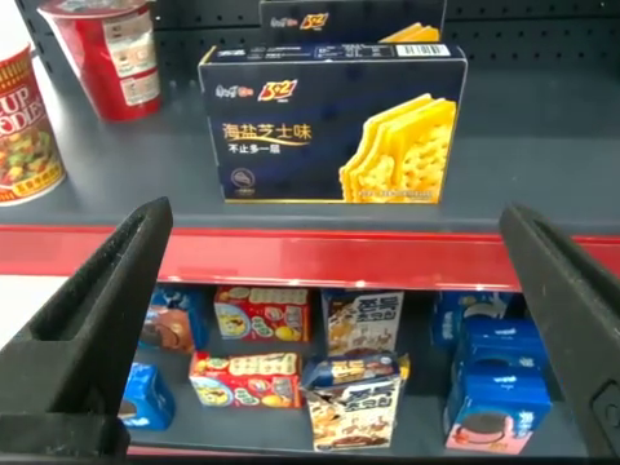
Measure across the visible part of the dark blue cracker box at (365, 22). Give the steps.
Actual size ≈ 15.8 cm
Edge pixels: (261, 22), (442, 22)
Size in the image = 442 - 261 = 181 px
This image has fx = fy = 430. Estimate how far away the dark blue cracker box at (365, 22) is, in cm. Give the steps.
Depth = focal length * actual size / size in the image = 430 * 15.8 / 181 = 37.5 cm
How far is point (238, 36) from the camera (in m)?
0.490
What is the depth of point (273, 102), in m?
0.271
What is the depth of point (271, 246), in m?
0.305
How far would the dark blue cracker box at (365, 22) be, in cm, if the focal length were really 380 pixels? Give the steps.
Depth = focal length * actual size / size in the image = 380 * 15.8 / 181 = 33.2 cm
